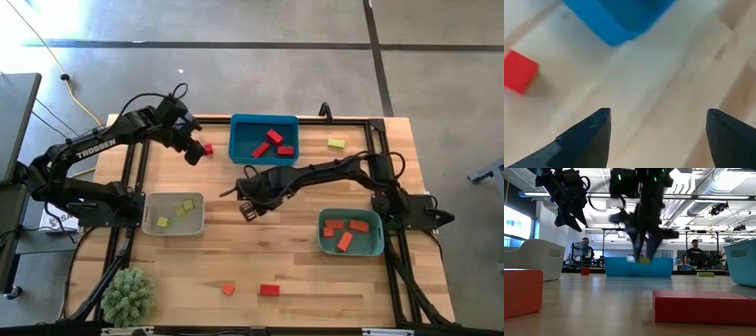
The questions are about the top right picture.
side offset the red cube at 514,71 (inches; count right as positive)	-4.7
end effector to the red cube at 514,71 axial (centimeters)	10.7
